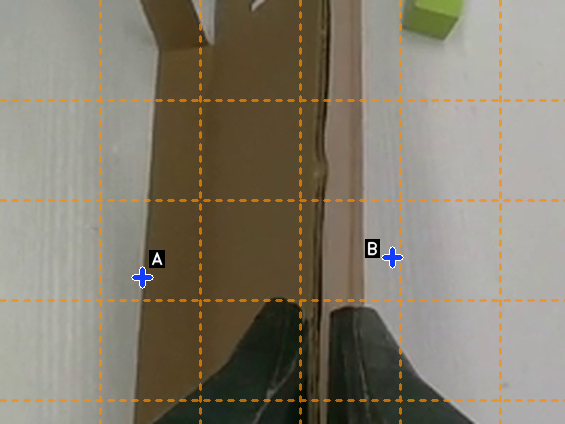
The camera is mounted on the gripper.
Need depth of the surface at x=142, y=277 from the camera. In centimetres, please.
40.2 cm
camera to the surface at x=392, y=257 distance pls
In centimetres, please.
42.3 cm
